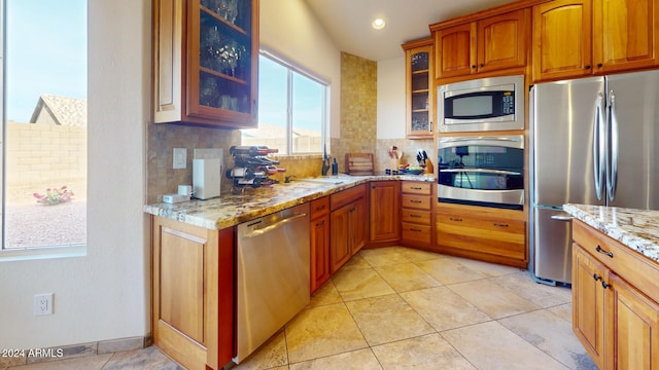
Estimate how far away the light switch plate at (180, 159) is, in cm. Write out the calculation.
Opposite edges: (179, 147), (179, 169)
Physical span ≈ 13.6 cm
Apparent span = 169 − 147 = 22 px
Focal length ≈ 280 px
Distance from the camera = focal length × physical span ÷ apparent span = 280 × 13.6 ÷ 22 = 173.1 cm
